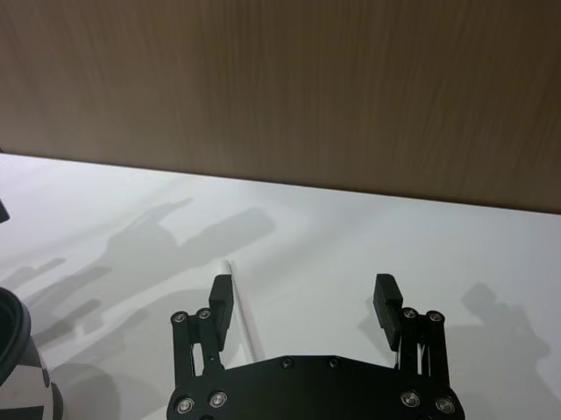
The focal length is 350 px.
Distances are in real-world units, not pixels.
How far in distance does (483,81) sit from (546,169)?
0.391ft

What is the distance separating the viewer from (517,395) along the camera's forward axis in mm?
225

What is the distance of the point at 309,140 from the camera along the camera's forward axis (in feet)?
1.321

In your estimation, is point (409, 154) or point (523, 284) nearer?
point (523, 284)

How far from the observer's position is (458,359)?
24.7 centimetres

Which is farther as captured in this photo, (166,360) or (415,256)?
(415,256)

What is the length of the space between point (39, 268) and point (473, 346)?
0.391 meters

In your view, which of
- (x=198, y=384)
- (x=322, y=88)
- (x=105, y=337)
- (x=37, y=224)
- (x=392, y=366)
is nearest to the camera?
(x=198, y=384)

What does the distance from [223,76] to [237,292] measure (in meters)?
0.237

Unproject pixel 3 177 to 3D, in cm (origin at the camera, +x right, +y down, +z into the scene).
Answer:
(-39.7, -4.7, 48.5)

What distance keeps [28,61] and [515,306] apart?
1.979ft

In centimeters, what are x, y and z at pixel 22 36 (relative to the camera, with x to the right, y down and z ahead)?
(-31.7, -21.2, 41.6)

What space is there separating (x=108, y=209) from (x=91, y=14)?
219 mm

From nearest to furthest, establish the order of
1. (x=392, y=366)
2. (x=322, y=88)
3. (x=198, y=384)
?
(x=198, y=384) < (x=392, y=366) < (x=322, y=88)

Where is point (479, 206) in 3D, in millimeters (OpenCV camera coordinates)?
(227, -5, 395)

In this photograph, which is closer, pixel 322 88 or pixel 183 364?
pixel 183 364

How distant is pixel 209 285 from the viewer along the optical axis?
0.311 m

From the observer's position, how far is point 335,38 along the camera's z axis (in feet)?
1.082

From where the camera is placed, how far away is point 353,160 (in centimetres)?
40.4

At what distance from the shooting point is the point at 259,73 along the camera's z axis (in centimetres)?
37.0

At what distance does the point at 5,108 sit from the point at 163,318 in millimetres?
436

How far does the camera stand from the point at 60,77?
43.8 cm

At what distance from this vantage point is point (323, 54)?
0.341 meters
